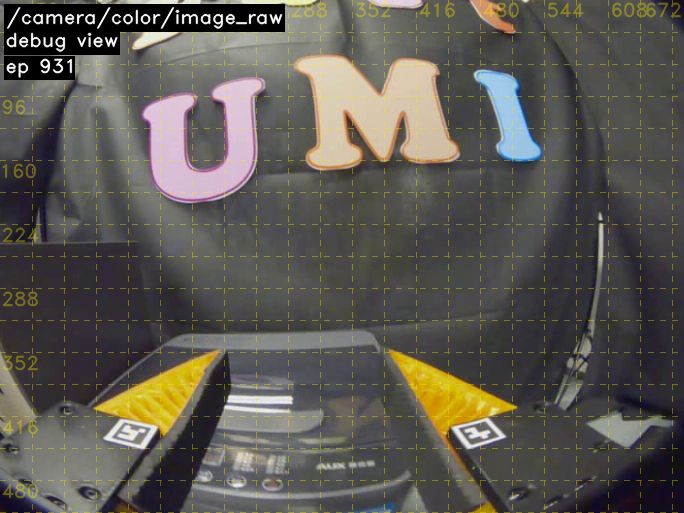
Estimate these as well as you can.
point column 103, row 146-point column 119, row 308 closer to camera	point column 119, row 308
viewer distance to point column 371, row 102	53.9 centimetres
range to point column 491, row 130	59.6 centimetres
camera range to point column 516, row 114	60.1 centimetres
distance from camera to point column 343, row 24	53.0 centimetres
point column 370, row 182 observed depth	57.5 centimetres
